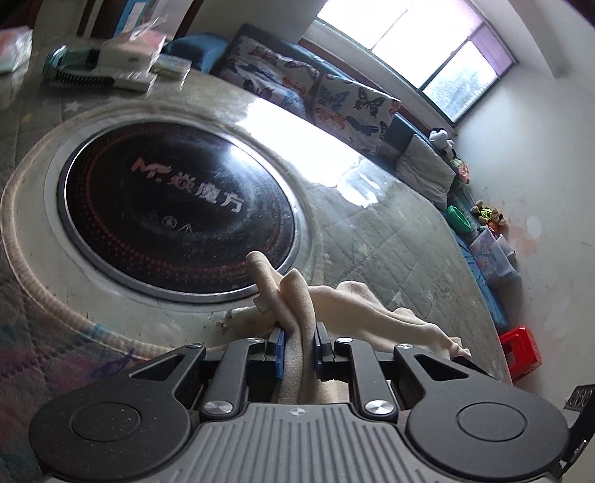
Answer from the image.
| farthest of the cream cloth garment @ (294, 297) and the red stool @ (521, 349) | The red stool |
| deeper object, the spot at (373, 375) vs the round black cooktop @ (179, 208) | The round black cooktop @ (179, 208) |
| the round black cooktop @ (179, 208) ↔ the cream cloth garment @ (294, 297) distance | 13cm |
| camera depth of the spot at (396, 61) | 215cm |
| real distance the spot at (495, 232) to the red stool @ (521, 349) | 106cm |
| more distant of the spot at (259, 152) / the spot at (470, 155) | The spot at (470, 155) |
| distance camera to the spot at (194, 268) | 19cm |
| range to the spot at (393, 84) | 222cm |
